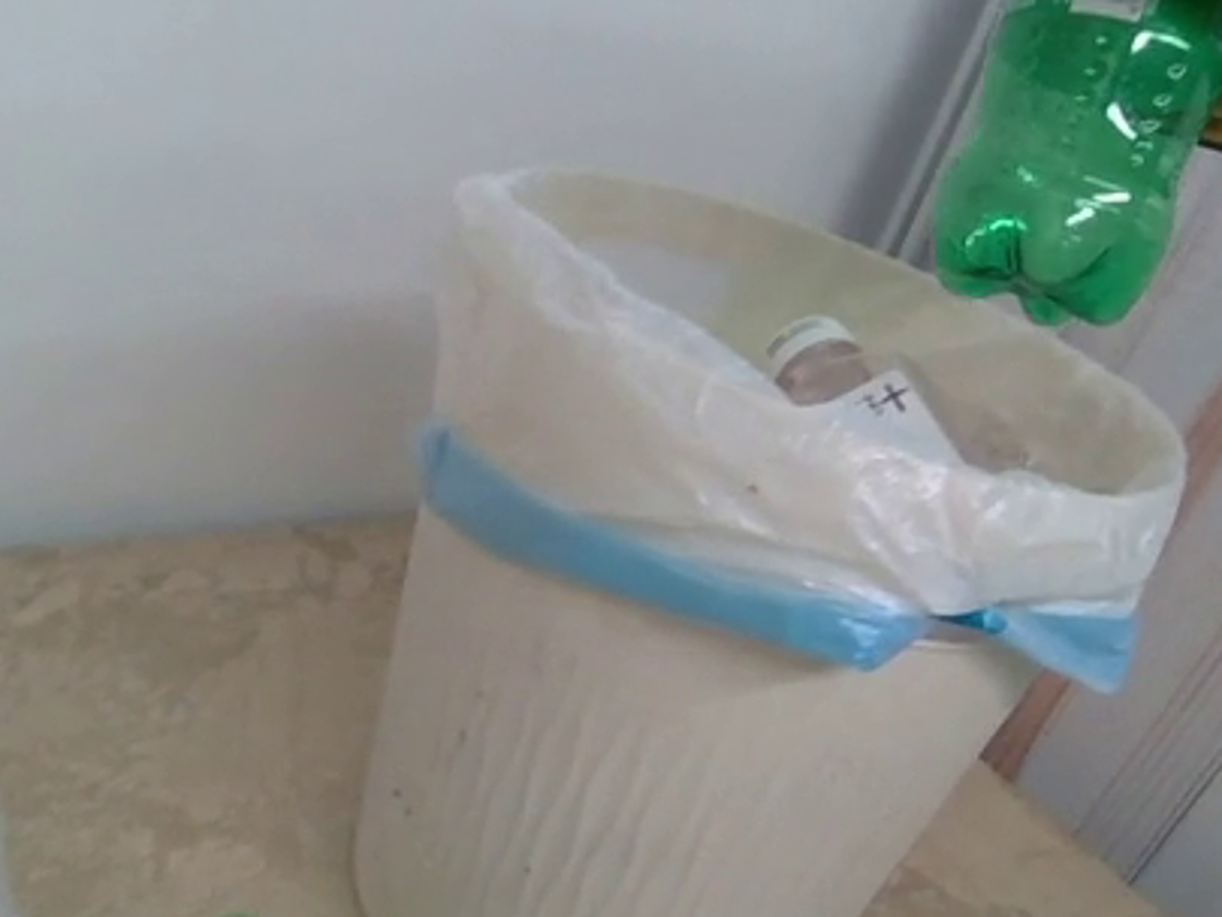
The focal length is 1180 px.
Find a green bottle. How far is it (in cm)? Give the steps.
Location: (1111, 70)
Endpoints: (981, 101), (1182, 176)
Size in the image = sqrt((1182 - 981)^2 + (176 - 101)^2) = 215 px
Physical size: about 5.5 cm
Depth = focal length * physical size / size in the image = 1180 * 5.5 / 215 = 30.2 cm
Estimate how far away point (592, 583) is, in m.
0.343
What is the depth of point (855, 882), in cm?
43.5
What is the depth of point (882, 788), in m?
0.391
